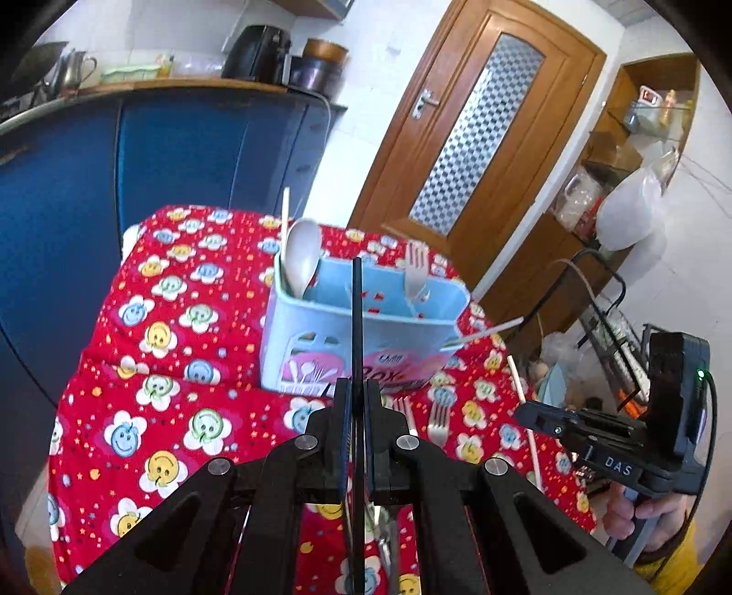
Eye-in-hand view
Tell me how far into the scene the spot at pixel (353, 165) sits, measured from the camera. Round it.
1.44 metres
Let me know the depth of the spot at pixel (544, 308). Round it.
0.82 metres
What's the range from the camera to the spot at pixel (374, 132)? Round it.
1.30 metres
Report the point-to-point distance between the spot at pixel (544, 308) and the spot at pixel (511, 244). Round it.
0.73 metres
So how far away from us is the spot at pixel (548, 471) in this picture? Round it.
0.27 metres
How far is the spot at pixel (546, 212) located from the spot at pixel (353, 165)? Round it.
1.07 metres
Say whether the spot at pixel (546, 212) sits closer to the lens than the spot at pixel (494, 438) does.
Nope
